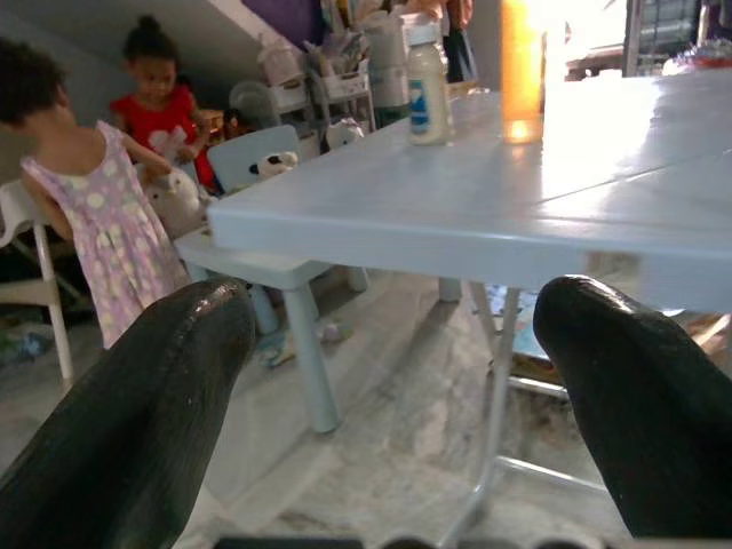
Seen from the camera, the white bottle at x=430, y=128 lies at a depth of 601 millimeters.
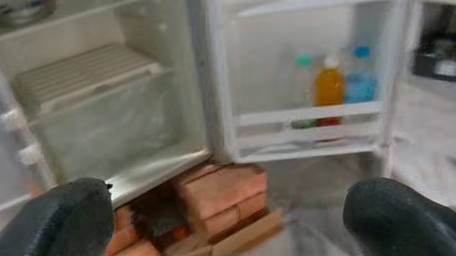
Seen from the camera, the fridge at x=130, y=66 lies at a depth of 922 millimeters.
